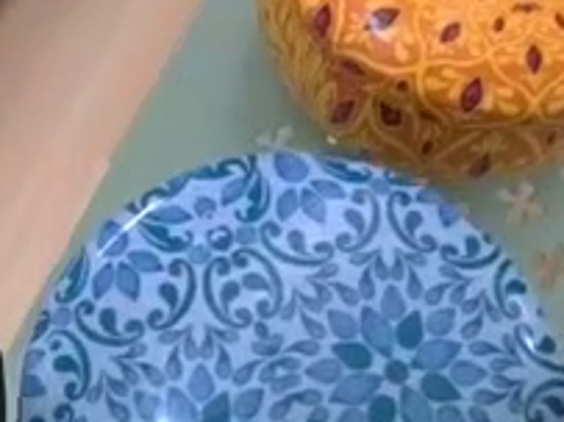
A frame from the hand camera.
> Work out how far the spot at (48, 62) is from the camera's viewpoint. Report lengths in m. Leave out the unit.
0.324
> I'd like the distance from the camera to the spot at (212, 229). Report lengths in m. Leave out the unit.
0.104
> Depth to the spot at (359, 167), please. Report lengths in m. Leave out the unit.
0.110
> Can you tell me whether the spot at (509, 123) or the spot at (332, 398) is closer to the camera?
spot at (332, 398)
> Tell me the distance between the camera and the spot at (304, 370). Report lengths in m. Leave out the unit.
0.098
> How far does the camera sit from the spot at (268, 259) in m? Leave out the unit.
0.103
